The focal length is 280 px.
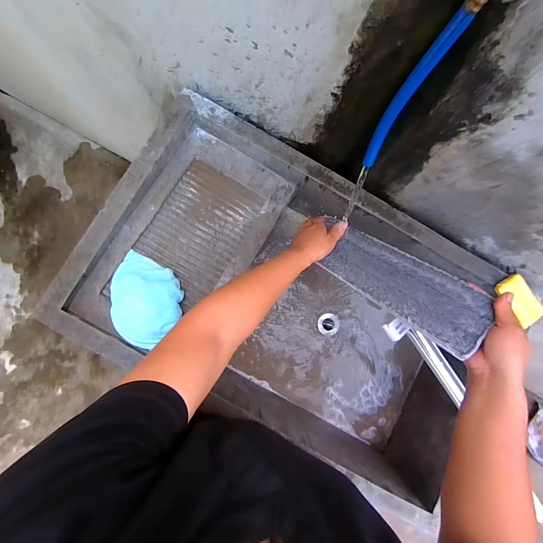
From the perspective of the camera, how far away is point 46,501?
0.146 metres

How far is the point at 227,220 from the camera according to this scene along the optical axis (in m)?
0.599

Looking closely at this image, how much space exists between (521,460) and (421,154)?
0.425 m

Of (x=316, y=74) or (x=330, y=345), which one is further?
(x=330, y=345)

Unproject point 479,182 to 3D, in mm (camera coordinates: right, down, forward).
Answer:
(323, -139, 432)

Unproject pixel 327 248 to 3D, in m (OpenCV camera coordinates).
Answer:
(0.102, -0.042, 0.509)

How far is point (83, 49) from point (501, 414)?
1064 millimetres

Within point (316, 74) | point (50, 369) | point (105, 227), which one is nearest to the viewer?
point (316, 74)

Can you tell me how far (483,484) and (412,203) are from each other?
45.9 centimetres

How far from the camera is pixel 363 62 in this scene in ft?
1.166

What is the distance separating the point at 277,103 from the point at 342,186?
0.656 ft

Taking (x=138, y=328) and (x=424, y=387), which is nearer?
(x=138, y=328)

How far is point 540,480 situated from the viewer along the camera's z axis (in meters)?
1.237

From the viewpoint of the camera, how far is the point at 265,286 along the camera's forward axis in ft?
1.408

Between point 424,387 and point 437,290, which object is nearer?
point 437,290

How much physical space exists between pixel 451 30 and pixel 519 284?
51.8 centimetres

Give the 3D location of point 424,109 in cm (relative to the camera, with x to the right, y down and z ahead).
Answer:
(20.6, -21.9, 37.4)

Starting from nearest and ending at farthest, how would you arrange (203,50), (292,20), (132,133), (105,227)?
1. (292,20)
2. (203,50)
3. (105,227)
4. (132,133)

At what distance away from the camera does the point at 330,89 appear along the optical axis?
1.364ft

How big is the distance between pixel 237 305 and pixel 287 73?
36.2 centimetres

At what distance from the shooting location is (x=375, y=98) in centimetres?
39.6

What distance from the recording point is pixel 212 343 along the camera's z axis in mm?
329

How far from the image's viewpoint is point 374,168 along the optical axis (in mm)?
521
